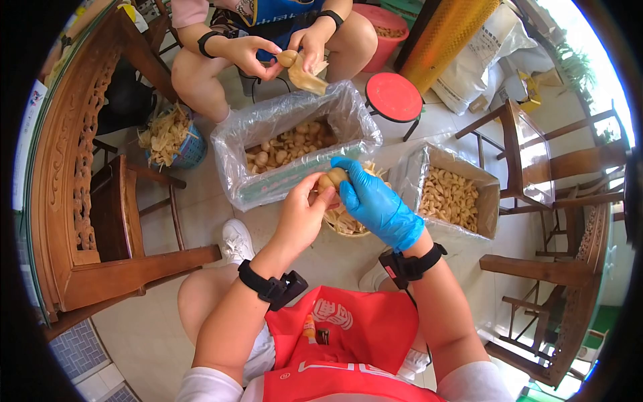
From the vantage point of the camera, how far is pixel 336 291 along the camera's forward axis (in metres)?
0.520

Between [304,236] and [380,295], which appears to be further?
[380,295]

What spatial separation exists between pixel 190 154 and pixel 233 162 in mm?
327

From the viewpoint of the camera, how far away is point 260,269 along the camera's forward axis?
0.236 metres

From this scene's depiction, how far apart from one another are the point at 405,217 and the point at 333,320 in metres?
0.366

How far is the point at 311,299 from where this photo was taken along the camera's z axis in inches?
20.56

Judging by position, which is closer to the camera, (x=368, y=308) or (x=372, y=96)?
(x=368, y=308)

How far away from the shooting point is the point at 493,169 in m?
0.885

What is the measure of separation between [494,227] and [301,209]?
2.313 feet

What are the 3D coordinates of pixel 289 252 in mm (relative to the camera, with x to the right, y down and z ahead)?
(-45, 64, 241)

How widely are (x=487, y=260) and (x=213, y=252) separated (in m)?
1.196

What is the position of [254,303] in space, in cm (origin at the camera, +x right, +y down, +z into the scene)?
(-9.2, 13.3, 22.8)

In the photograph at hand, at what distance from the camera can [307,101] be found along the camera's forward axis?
1.785ft

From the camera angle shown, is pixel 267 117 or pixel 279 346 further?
pixel 267 117

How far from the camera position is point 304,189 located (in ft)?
0.921

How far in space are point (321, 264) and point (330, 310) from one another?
0.878 feet

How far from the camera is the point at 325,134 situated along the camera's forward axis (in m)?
0.798

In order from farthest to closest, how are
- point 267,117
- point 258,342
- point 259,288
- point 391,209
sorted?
point 267,117 → point 258,342 → point 391,209 → point 259,288

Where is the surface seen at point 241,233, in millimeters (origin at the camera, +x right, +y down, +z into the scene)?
(-315, 126, 706)

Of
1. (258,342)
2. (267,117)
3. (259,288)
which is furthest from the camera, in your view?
(267,117)

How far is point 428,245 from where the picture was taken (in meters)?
0.262

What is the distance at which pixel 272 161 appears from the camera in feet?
2.442

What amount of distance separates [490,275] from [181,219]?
157.8 centimetres
